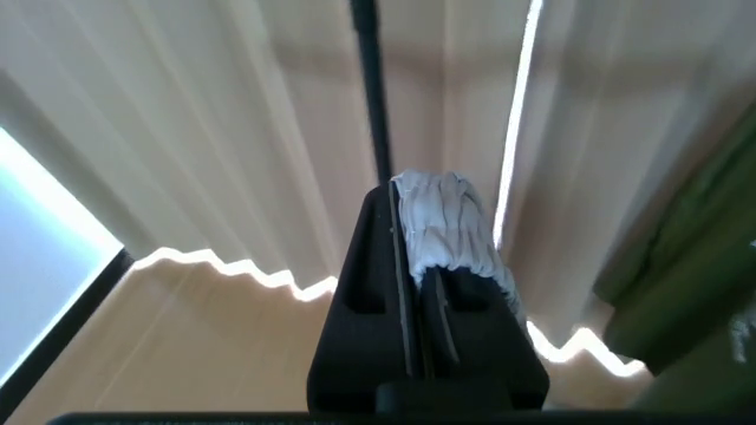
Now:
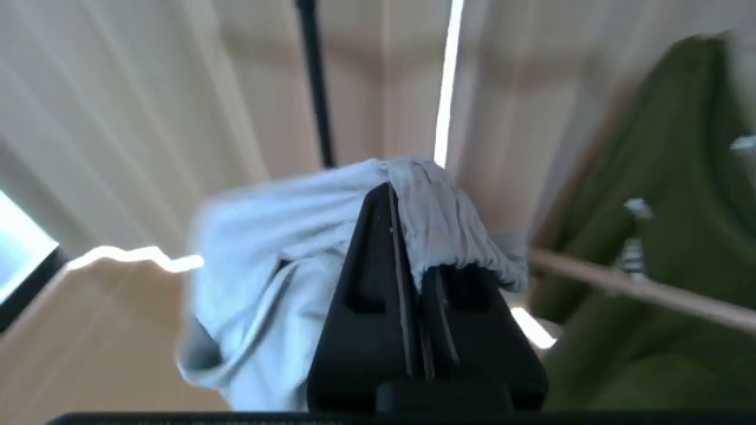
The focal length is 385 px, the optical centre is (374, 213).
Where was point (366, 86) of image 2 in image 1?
[426, 96]
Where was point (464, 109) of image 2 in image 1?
[538, 120]
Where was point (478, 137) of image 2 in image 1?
[553, 150]
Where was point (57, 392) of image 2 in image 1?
[125, 386]
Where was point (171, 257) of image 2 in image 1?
[225, 261]
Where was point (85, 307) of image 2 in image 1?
[148, 306]
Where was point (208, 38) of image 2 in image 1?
[259, 50]
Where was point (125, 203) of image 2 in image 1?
[183, 209]
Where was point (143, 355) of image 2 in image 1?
[200, 356]
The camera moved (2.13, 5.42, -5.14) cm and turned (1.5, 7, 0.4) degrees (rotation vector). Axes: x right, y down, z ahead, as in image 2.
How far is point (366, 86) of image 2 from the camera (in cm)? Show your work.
In image 1: (426, 96)
Lens distortion: small
Without the rotation = (426, 96) rotated by (-1.5, -7, -0.4) degrees = (378, 108)
Parallax in y = 108 - 86 = 22 px
Pixels from centre = 108 - 213 = -105 px
Depth = (focal length · move down - pixels from centre · move ahead) / parallax = (385 · 5.42 - (-105) · (-5.14)) / 22 = (2086.7 - 539.7) / 22 = 1547 / 22 = 70.3 cm
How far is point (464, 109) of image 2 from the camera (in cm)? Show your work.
In image 1: (538, 120)
Lens distortion: small
Without the rotation = (538, 120) rotated by (-1.5, -7, -0.4) degrees = (484, 133)
Parallax in y = 133 - 109 = 24 px
Pixels from centre = 133 - 213 = -80 px
Depth = (focal length · move down - pixels from centre · move ahead) / parallax = (385 · 5.42 - (-80) · (-5.14)) / 24 = (2086.7 - 411.2) / 24 = 1675.5 / 24 = 69.8 cm
